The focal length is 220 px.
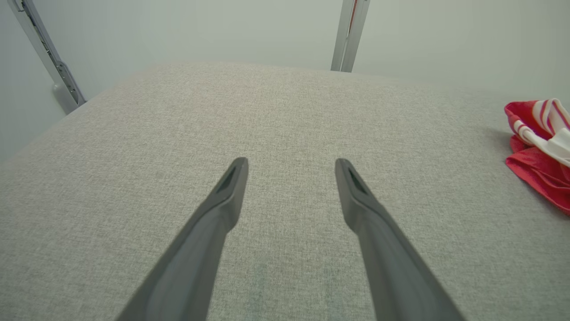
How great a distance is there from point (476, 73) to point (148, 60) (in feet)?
3.849

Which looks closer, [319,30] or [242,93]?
[242,93]

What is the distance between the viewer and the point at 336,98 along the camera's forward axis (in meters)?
0.330

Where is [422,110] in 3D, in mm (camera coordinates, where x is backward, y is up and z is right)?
(-315, 63, 202)

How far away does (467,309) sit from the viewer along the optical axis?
144 millimetres

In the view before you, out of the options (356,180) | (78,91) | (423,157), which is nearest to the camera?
(356,180)

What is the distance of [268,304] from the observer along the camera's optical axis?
14.2 centimetres

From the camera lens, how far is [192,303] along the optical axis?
0.186 feet

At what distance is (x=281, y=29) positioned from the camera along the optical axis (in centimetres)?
69.1

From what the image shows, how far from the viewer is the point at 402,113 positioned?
0.305 meters

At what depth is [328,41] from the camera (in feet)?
2.315

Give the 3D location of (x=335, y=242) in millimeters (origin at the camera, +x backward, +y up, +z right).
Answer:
(-170, -70, 40)

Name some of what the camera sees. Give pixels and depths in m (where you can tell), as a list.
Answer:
- slanted metal rail [45,53]
- worktop [285,116]: 0.284 m
- post [352,37]: 0.694 m

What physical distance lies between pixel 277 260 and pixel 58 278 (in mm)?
157

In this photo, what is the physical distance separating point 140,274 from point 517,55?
112.1 centimetres

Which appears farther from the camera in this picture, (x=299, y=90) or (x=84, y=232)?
(x=299, y=90)

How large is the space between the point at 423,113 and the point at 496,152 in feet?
0.318

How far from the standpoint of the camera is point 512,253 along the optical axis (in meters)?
0.168
